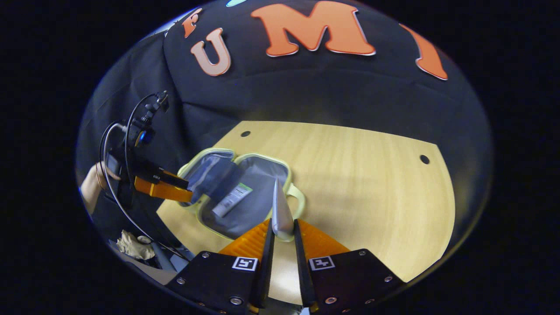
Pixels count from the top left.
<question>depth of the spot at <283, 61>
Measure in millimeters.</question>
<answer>369 millimeters</answer>
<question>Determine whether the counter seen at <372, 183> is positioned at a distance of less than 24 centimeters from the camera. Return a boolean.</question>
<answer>false</answer>
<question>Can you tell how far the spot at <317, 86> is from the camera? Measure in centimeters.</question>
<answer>42.8 centimeters</answer>
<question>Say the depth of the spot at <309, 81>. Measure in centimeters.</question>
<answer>41.8 centimeters</answer>
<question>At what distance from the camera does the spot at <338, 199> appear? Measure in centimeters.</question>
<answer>36.3 centimeters</answer>
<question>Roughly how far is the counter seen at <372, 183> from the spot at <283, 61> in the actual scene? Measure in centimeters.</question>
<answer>55.0 centimeters</answer>
